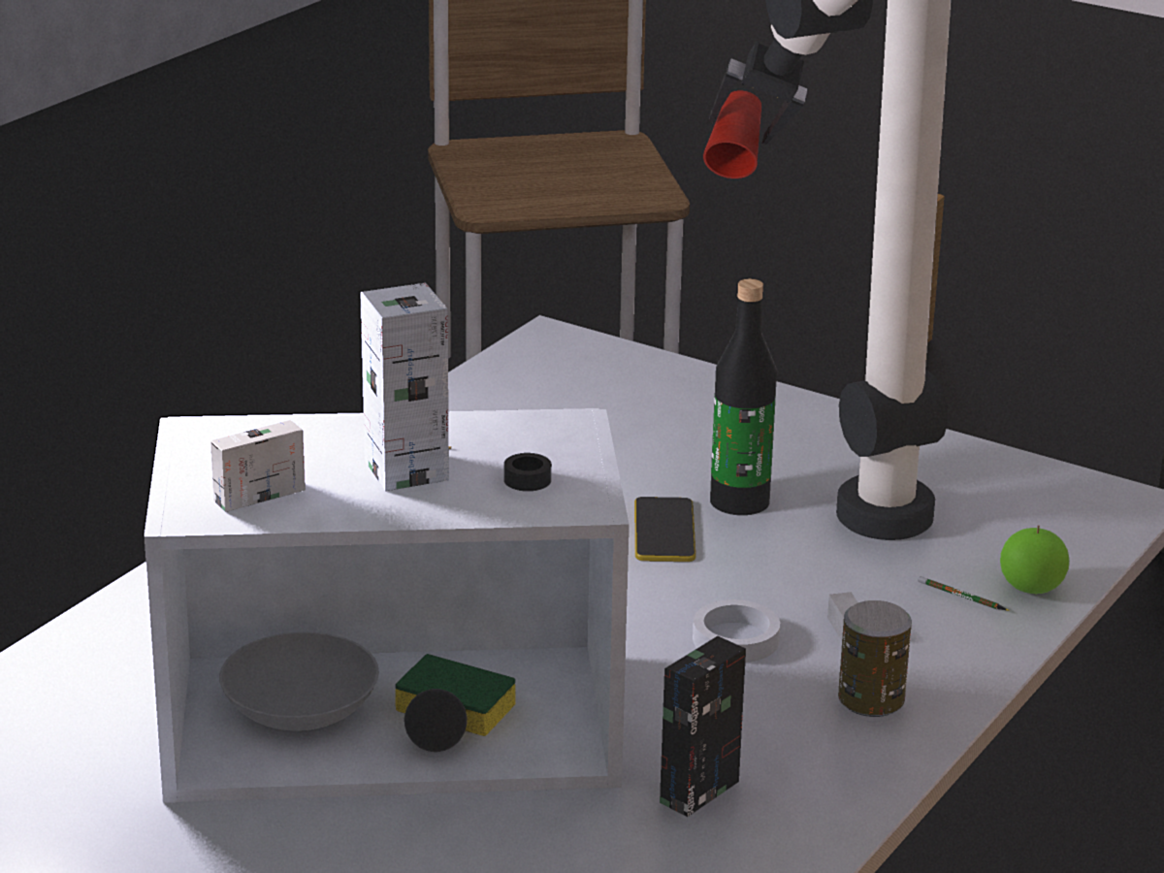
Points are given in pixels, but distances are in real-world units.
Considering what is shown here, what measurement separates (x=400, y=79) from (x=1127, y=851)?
3.573 m

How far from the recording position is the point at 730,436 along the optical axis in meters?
3.208

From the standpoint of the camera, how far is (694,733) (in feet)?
8.636

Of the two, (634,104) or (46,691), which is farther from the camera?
(634,104)

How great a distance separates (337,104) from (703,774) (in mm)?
4146

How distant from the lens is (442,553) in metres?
2.870

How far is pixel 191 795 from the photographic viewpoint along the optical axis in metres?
2.683

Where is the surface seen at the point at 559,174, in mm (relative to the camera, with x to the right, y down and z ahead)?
(-43, -498, 4908)

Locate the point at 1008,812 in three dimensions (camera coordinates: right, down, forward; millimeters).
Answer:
(638, 562, 3871)

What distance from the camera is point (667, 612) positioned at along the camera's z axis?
3.041 metres

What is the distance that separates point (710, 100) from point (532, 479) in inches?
162.68

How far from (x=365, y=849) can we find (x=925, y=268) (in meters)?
0.994

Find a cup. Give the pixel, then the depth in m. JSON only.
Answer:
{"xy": [735, 137], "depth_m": 3.385}

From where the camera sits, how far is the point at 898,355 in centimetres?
311.6

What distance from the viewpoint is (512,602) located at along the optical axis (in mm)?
2906

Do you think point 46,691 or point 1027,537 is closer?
point 46,691

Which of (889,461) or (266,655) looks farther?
(889,461)

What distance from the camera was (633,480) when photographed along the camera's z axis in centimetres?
333.3

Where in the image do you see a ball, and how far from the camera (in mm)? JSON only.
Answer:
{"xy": [436, 720], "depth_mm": 2708}
